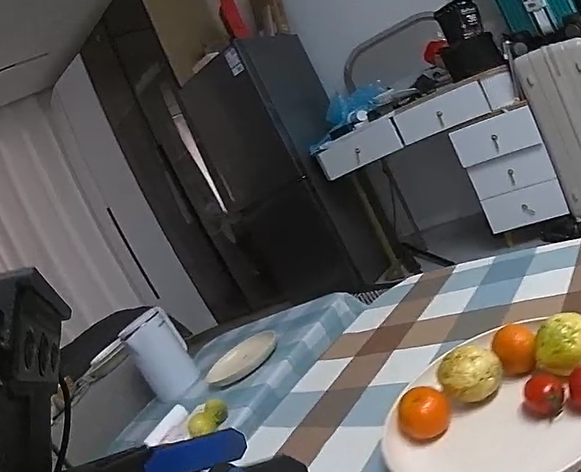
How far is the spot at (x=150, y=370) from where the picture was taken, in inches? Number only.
46.8
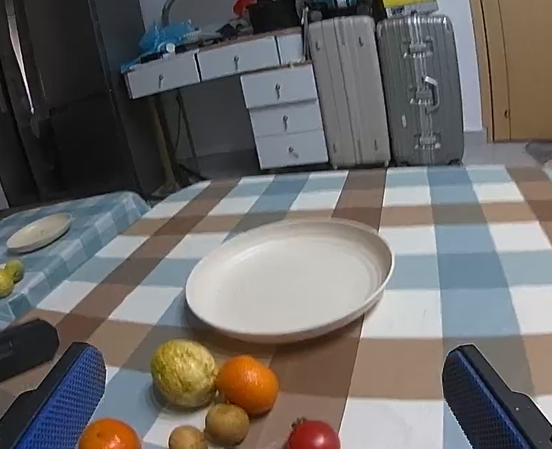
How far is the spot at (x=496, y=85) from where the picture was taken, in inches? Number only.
79.8
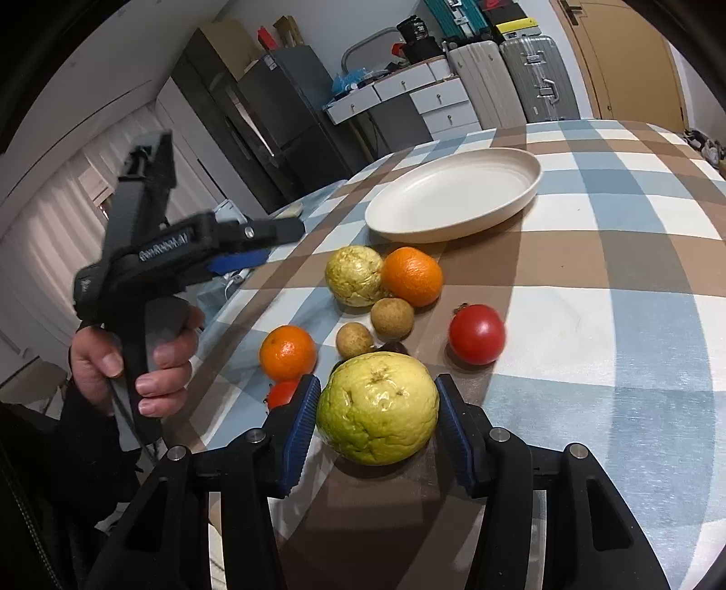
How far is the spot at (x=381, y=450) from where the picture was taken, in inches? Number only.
3.7
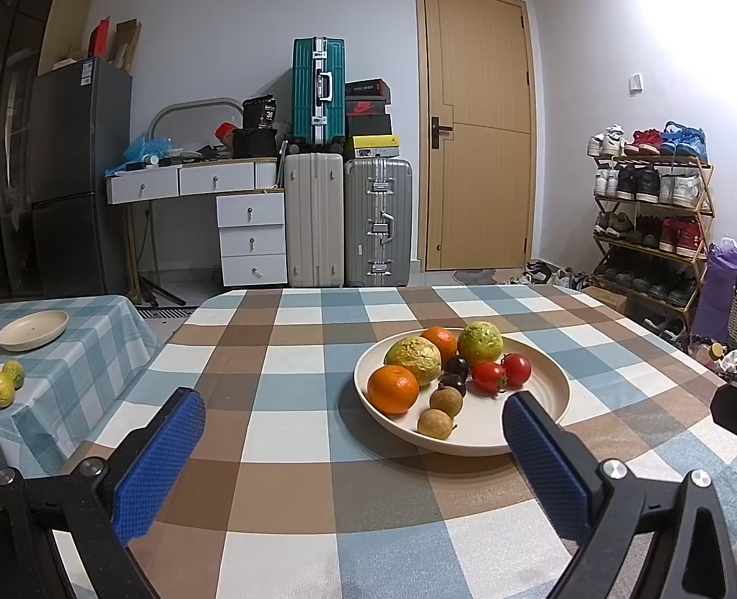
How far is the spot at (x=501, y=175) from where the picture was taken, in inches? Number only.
94.9
